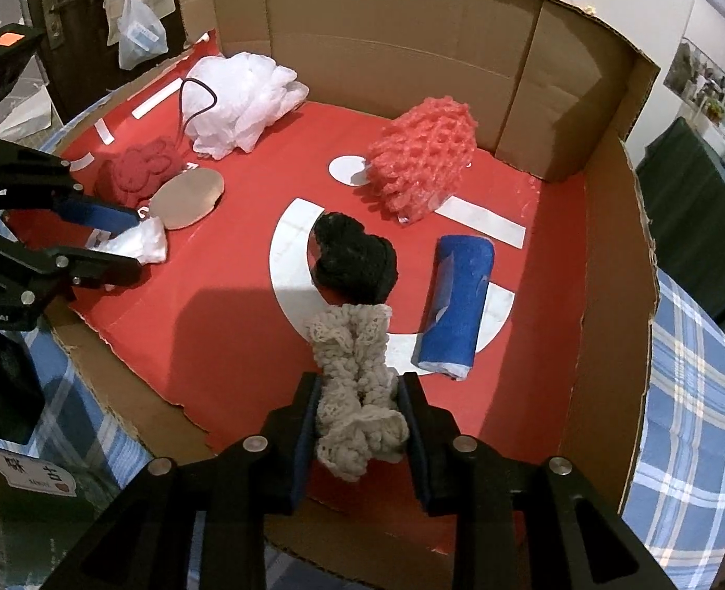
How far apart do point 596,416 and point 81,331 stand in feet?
0.73

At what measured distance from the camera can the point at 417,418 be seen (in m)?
0.09

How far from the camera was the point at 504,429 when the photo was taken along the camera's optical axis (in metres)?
0.12

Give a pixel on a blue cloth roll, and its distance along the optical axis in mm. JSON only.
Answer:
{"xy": [456, 302], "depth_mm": 141}

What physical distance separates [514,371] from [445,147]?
0.12 metres

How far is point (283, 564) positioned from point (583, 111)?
301 mm

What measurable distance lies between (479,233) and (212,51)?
30.2 centimetres

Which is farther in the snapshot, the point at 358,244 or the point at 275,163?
the point at 275,163

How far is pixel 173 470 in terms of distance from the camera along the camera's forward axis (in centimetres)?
6.2

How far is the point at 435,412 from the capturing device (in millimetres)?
95

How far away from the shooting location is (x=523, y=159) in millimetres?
208

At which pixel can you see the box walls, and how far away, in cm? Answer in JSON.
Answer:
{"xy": [615, 260], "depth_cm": 10.8}

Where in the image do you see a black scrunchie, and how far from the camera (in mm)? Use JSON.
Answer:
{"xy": [355, 260], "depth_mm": 133}

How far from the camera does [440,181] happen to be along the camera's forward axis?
0.546ft

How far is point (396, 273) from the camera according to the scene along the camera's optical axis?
0.475ft

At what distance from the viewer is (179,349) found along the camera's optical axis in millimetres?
137

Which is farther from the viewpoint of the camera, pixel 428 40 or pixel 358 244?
pixel 428 40

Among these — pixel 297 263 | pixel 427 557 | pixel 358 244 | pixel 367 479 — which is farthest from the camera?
pixel 297 263

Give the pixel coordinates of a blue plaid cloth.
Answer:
(693, 411)

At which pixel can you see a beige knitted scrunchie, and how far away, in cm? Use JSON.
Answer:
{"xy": [355, 375], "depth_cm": 11.6}

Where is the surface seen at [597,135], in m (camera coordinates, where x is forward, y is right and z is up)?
(0.157, 0.162, 0.110)

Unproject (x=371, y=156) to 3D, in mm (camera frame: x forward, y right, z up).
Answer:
(162, 5, 74)
